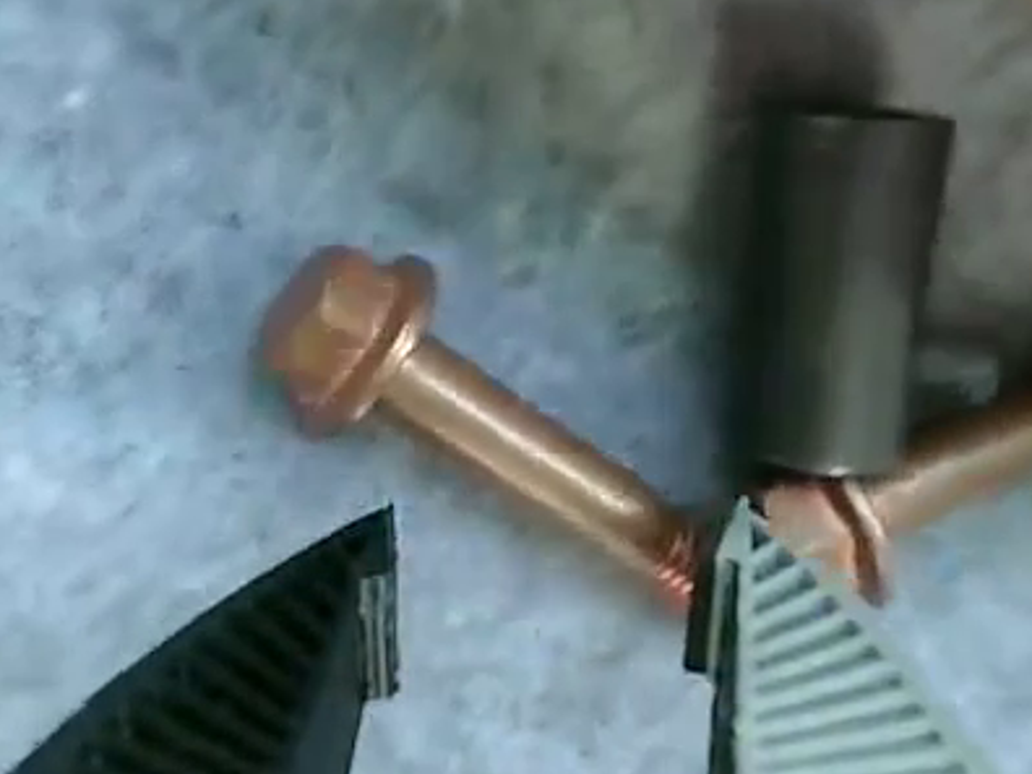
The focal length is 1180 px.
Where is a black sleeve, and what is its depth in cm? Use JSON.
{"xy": [843, 293], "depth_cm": 11.0}
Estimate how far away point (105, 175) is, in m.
0.109
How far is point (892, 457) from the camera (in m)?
0.117
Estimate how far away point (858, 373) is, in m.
0.112
